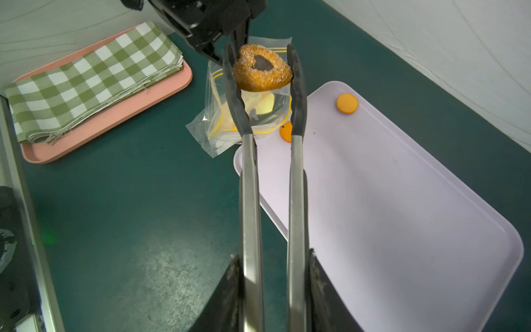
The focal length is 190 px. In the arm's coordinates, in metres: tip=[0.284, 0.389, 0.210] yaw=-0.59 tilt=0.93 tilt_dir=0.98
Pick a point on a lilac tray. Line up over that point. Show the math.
Lilac tray: at (402, 201)
Spot straight below the gripper: (271, 264)
Gap right in the picture ~ 0.210 m
Gap up in the picture ~ 0.087 m
Picture right, in the arm's axes = (cos(yaw), sin(yaw)) = (cos(-0.59), sin(-0.59)) = (0.831, -0.556)
Picture up, in the arm's axes = (-sin(yaw), cos(yaw)) = (0.556, 0.831)
Move = gap right * picture right + gap up * picture up = 0.210 * (0.831, -0.556) + 0.087 * (0.556, 0.831) = (0.223, -0.044) m
Goal = tip + move = (0.284, 0.389) + (0.223, -0.044) = (0.507, 0.345) m
Length of the move = sqrt(0.223**2 + (-0.044)**2) = 0.227 m
Already lined up (within 0.02 m)? 0.227 >= 0.02, so no
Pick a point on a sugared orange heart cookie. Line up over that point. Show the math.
Sugared orange heart cookie: at (261, 70)
Spot straight below the gripper: (271, 264)
Gap right in the picture ~ -0.010 m
Gap up in the picture ~ 0.115 m
Picture right, in the arm's axes = (cos(yaw), sin(yaw)) = (cos(-0.59), sin(-0.59)) = (0.831, -0.556)
Picture up, in the arm's axes = (-sin(yaw), cos(yaw)) = (0.556, 0.831)
Move = gap right * picture right + gap up * picture up = -0.010 * (0.831, -0.556) + 0.115 * (0.556, 0.831) = (0.056, 0.101) m
Goal = tip + move = (0.284, 0.389) + (0.056, 0.101) = (0.340, 0.490) m
Length of the move = sqrt(0.056**2 + 0.101**2) = 0.115 m
Already lined up (within 0.02 m)? 0.115 >= 0.02, so no
